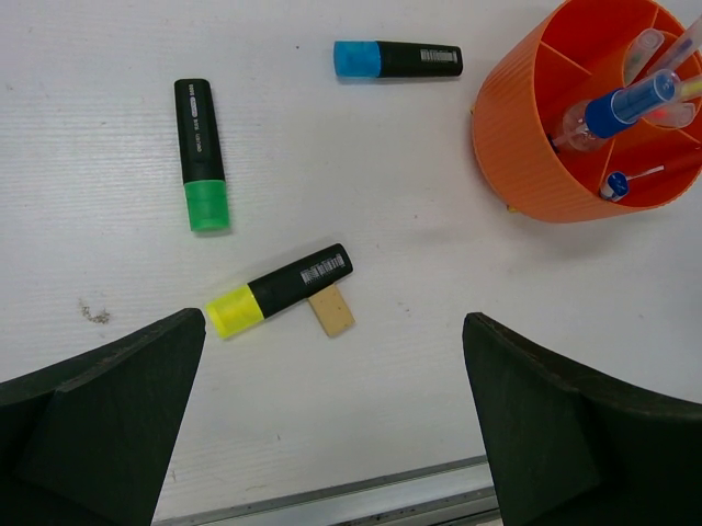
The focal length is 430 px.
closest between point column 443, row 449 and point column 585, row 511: point column 585, row 511
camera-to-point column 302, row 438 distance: 0.305 m
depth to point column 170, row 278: 0.289 m
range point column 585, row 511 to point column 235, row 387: 0.255 m
